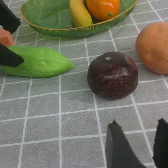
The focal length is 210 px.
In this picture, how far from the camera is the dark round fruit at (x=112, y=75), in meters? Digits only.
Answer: 0.253
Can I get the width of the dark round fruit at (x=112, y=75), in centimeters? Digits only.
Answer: 6.2
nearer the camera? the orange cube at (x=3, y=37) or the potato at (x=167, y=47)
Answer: potato
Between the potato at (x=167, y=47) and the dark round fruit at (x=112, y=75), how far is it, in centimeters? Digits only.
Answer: 7.8
